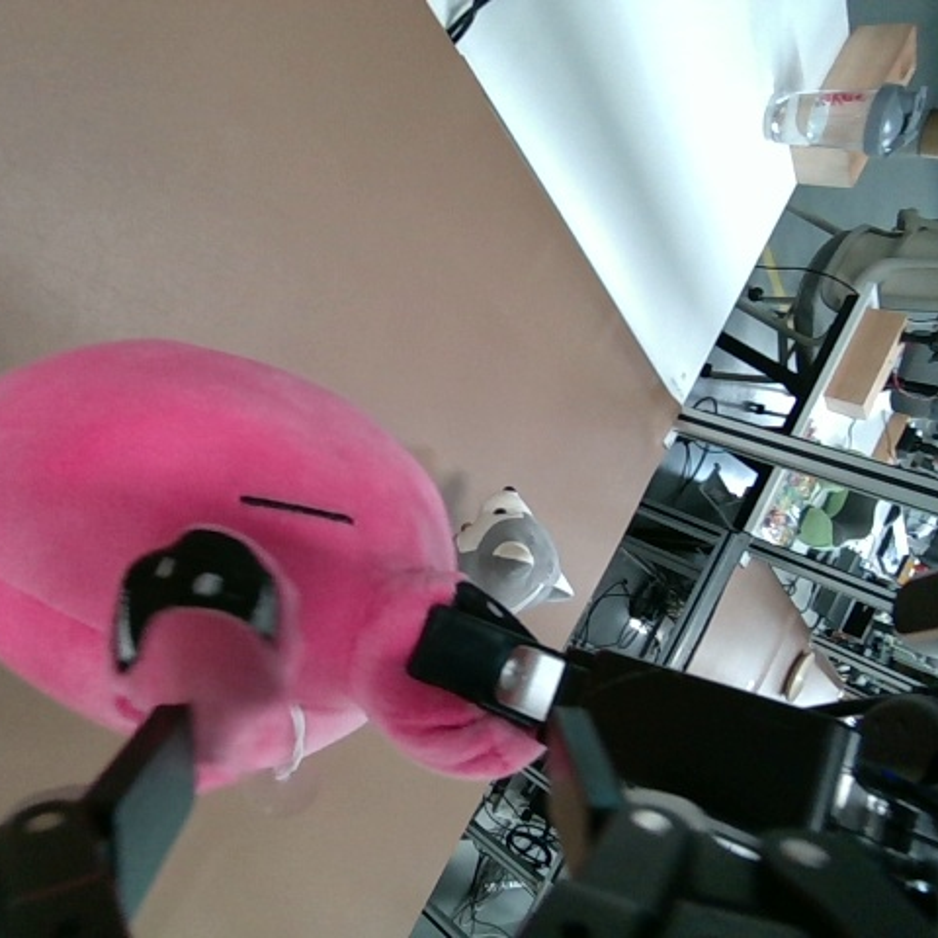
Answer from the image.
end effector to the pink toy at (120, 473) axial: 5.0 centimeters
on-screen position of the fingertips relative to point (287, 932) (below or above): above
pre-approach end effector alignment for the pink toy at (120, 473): left by 7.2 centimeters; up by 5.9 centimeters
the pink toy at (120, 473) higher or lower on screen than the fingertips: higher
